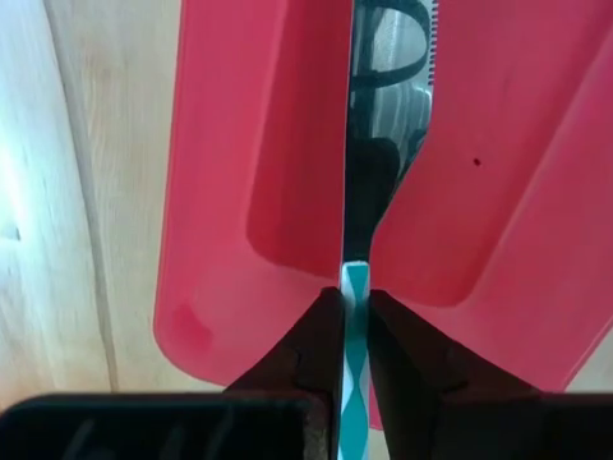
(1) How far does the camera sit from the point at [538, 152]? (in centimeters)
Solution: 15.3cm
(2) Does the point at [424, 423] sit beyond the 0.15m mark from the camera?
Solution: no
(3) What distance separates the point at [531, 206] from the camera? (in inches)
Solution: 6.4in
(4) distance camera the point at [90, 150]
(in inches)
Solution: 7.2in
